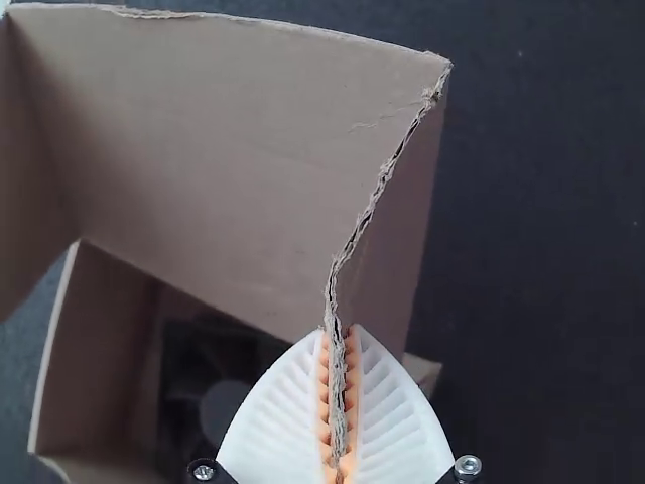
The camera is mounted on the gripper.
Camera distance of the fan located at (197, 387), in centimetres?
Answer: 28.7 cm
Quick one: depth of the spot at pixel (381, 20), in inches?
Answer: 12.8 in
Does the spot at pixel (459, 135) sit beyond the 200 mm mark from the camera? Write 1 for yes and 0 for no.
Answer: 1
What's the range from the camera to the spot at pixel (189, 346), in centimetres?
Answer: 29.1 cm
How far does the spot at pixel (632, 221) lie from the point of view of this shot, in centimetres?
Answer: 27.1 cm
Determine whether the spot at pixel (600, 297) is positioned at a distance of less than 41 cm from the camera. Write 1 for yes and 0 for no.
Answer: 1
